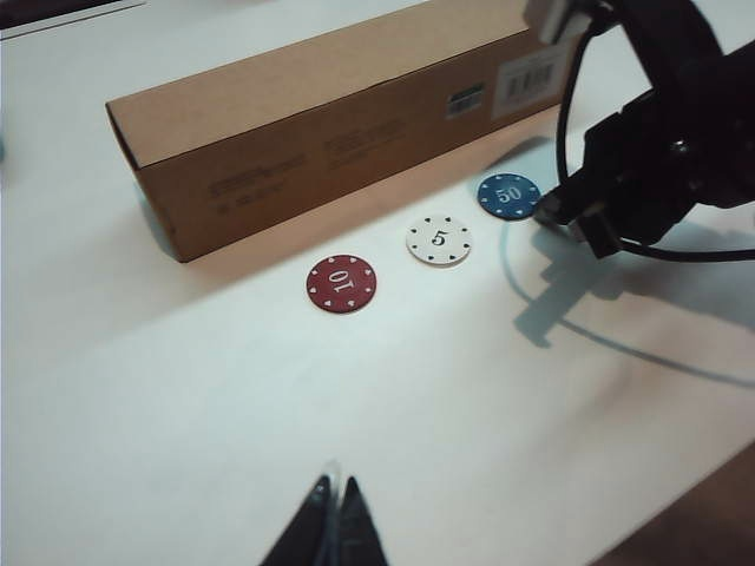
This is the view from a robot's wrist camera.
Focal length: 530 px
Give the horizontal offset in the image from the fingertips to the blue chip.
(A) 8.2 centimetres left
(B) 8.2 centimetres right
B
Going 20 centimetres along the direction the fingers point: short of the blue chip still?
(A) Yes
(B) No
A
